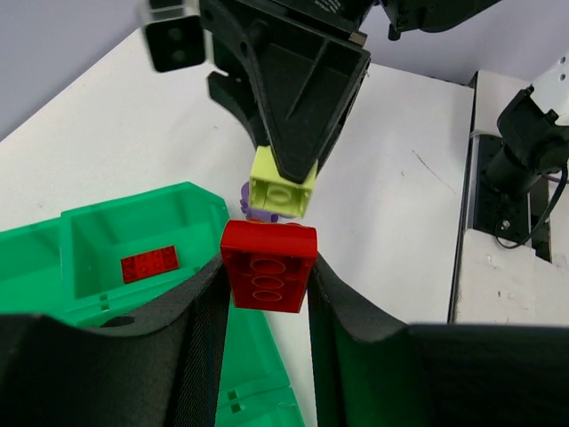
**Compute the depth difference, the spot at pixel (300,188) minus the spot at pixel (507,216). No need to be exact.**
around -31 centimetres

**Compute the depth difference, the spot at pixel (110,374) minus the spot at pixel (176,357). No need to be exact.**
around -2 centimetres

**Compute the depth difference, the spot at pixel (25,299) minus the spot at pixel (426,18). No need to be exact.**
around 16 centimetres

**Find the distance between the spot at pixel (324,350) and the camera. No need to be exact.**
around 9 centimetres

